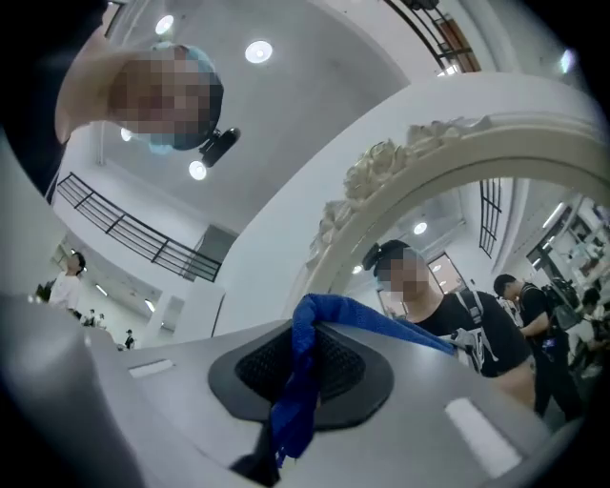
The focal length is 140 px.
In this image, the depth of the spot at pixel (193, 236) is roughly 3.4 m.
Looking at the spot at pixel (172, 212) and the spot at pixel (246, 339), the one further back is the spot at pixel (172, 212).
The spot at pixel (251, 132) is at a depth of 2.7 m.
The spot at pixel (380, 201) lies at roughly 0.2 m from the camera.
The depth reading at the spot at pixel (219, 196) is 3.6 m.
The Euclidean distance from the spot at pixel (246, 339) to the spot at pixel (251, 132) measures 4.0 m.
